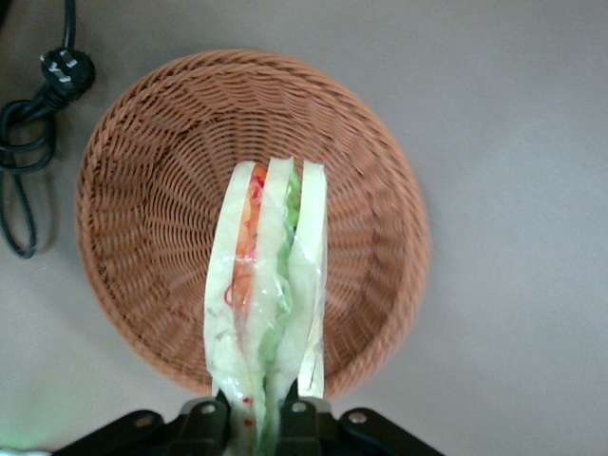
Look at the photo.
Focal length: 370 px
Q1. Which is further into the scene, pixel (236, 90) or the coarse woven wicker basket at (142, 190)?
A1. The coarse woven wicker basket at (142, 190).

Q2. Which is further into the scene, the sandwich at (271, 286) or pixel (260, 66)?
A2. Pixel (260, 66).

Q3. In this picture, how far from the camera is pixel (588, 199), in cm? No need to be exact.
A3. 28 centimeters or so.

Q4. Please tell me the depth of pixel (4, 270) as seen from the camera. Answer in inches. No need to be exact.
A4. 16 inches from the camera.

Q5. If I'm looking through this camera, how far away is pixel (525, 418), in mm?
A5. Depth: 334 millimeters.

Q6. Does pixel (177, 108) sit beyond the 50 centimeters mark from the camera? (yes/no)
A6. No.

